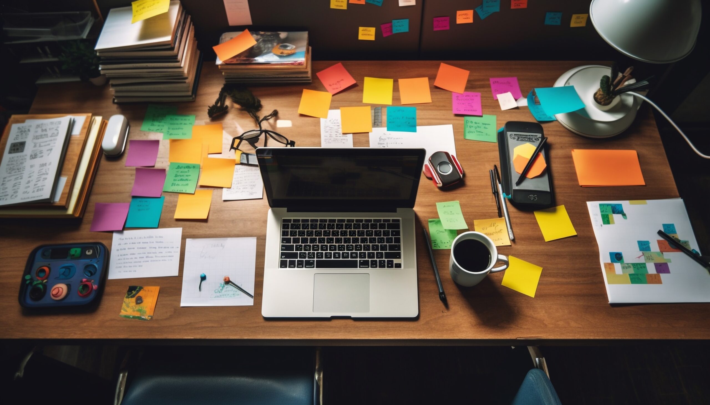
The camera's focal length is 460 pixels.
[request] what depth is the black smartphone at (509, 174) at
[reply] Roughly 1.033 m from the viewpoint.
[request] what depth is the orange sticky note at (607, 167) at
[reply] Roughly 1.054 m from the viewpoint.
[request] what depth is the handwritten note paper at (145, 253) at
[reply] Roughly 0.976 m from the viewpoint.
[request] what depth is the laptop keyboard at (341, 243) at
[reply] Roughly 0.962 m from the viewpoint.
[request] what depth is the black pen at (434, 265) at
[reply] Roughly 0.949 m from the viewpoint.
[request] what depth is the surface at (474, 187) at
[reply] Roughly 1.038 m from the viewpoint.
